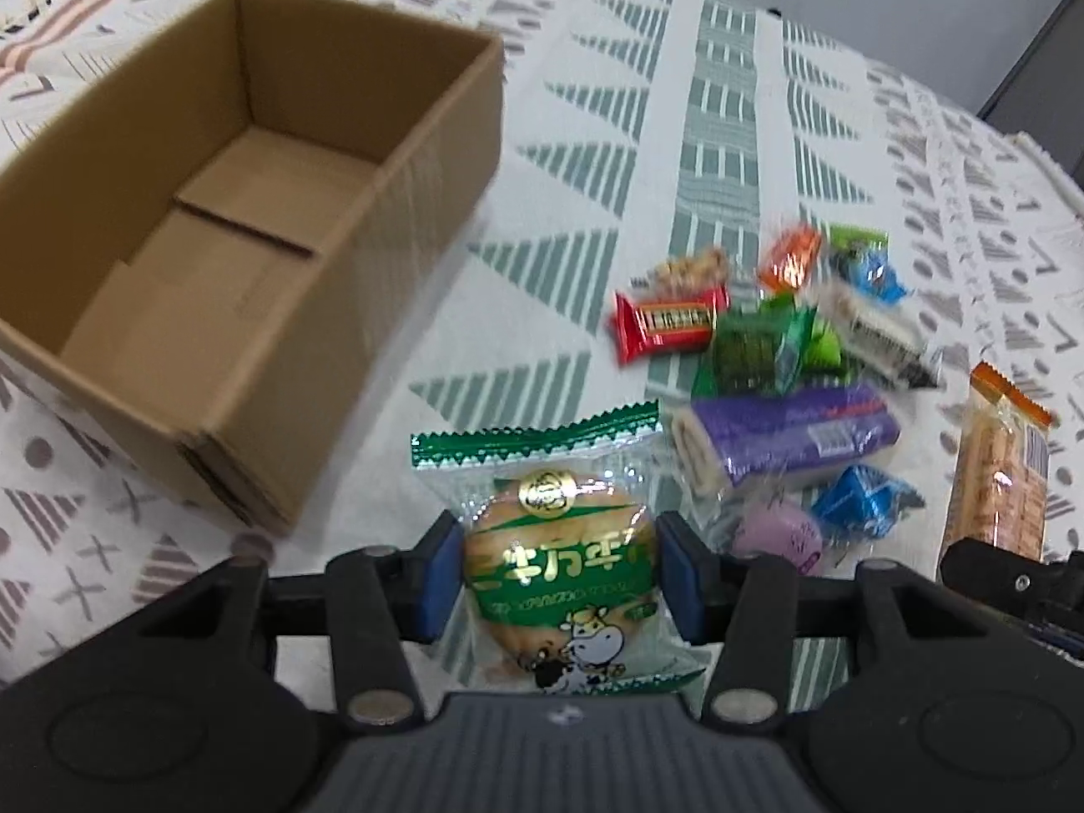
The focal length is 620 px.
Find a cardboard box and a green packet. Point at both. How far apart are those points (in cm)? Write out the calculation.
Cardboard box: pixel (206, 248), depth ≈ 26.2 cm
Green packet: pixel (753, 353), depth ≈ 26.8 cm
Offset in the image plane ≈ 26.3 cm
Depth offset = 26.8 − 26.2 = 0.6 cm
Total distance = √(offset in the image plane² + depth offset²) = √(26.3² + 0.6²) = 26.3 cm
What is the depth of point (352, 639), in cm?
7.2
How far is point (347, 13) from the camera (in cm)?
23.5
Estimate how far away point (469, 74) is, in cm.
21.3
